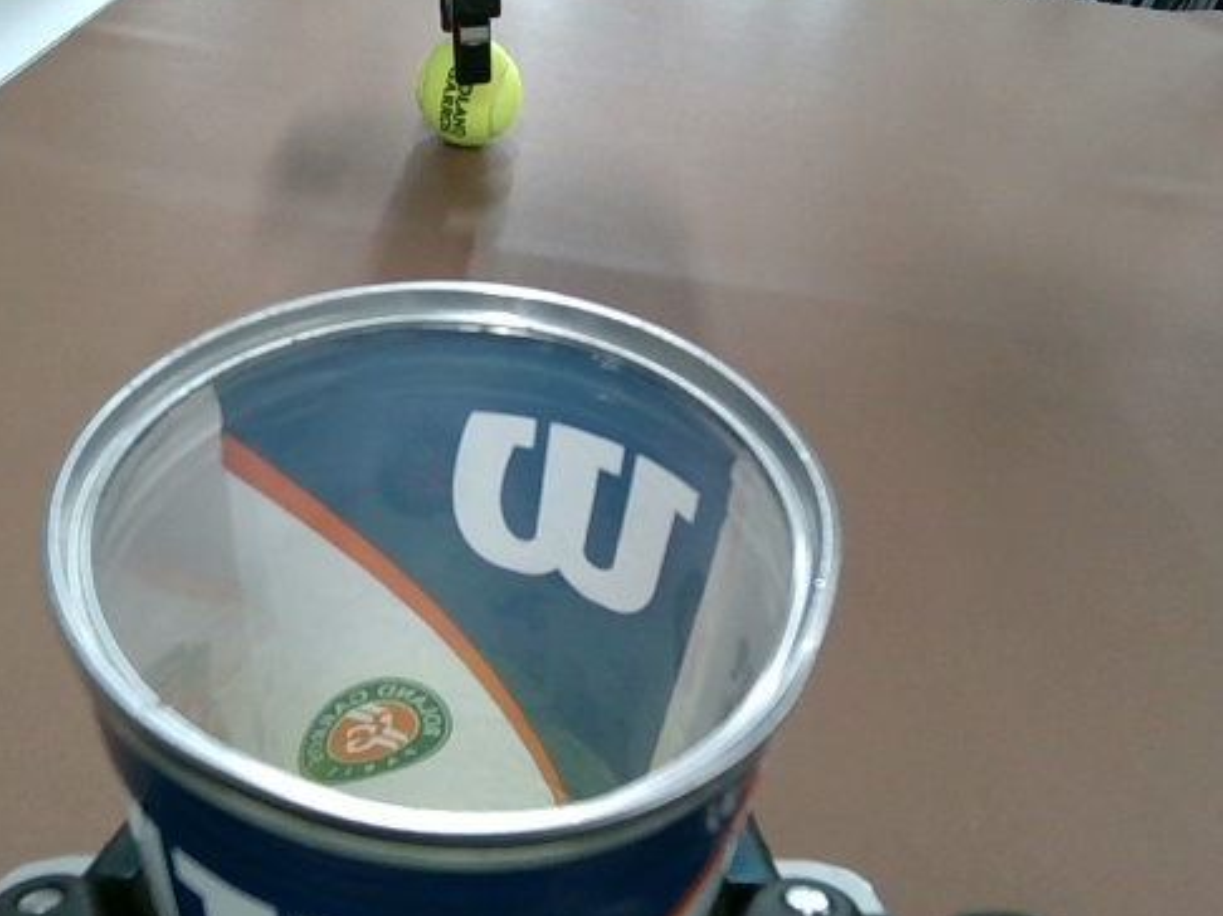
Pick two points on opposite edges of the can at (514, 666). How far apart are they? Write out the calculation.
Real size ≈ 7.2 cm
Edges: (79, 666), (811, 666)
Size in the image = 811 - 79 = 732 px
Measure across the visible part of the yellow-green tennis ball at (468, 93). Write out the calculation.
Real size ≈ 6.8 cm
Edges: (416, 91), (521, 96)
Size in the image = √((521 - 416)² + (96 - 91)²) = 105 px
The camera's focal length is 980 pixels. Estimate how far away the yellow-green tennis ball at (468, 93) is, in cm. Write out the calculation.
Depth = focal length × real size / size in the image = 980 × 6.8 / 105 = 63.5 cm
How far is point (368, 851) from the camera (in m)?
0.083
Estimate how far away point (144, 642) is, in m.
0.129
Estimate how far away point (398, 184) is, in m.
0.592
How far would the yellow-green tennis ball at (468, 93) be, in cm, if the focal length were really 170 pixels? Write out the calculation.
Depth = focal length × real size / size in the image = 170 × 6.8 / 105 = 11.0 cm
